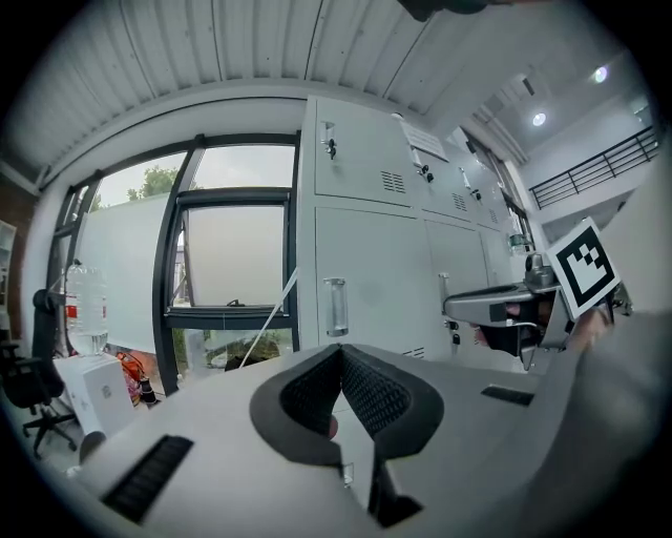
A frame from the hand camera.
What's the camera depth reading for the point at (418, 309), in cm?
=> 32.8
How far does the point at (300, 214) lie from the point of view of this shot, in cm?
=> 29.7
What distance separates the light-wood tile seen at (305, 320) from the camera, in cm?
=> Can't see any light-wood tile
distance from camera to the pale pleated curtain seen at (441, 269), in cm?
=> Not in view
